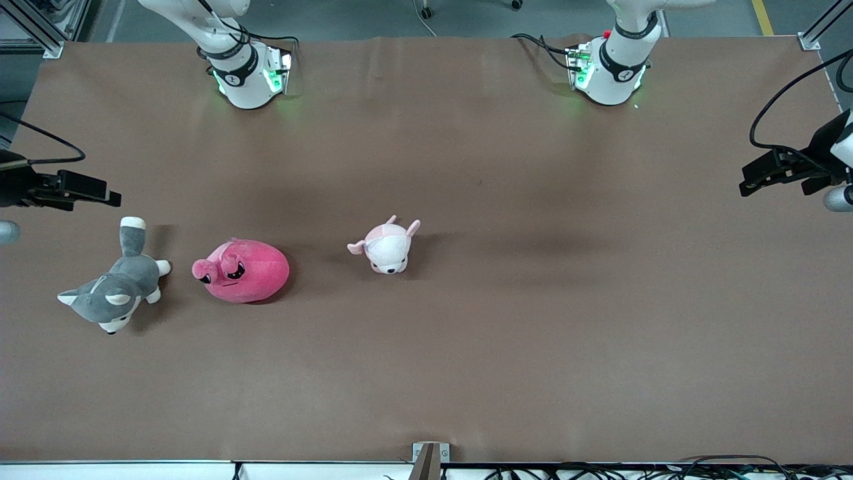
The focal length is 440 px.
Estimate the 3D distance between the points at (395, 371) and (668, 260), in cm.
73.4
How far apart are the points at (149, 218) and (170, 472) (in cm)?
62.9
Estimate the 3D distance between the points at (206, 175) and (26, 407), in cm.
67.4
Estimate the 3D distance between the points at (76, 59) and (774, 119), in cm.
209.4
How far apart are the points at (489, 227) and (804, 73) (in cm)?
108.2
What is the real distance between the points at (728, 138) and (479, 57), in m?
0.743
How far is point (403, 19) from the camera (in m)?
2.462
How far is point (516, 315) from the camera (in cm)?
106.5
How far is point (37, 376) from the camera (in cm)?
102.7
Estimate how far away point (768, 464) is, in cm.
94.2
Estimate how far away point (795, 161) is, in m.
0.546
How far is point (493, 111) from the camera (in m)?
1.278
